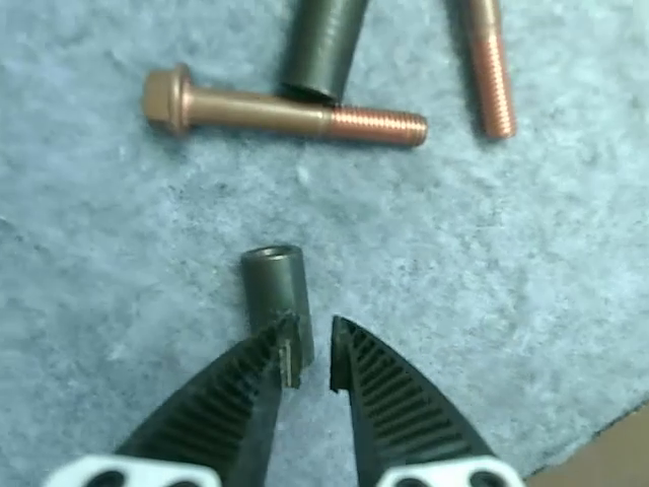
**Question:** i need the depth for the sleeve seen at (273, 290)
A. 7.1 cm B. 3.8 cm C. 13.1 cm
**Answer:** C

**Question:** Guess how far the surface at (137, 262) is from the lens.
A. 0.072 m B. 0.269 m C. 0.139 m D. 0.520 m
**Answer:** C

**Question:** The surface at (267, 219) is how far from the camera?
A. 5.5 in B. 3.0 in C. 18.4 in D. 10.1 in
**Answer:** A

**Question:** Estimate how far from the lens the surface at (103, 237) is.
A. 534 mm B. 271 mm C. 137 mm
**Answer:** C

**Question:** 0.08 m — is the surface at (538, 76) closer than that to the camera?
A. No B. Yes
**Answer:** A

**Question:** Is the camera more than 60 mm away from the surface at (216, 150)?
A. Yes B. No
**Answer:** A

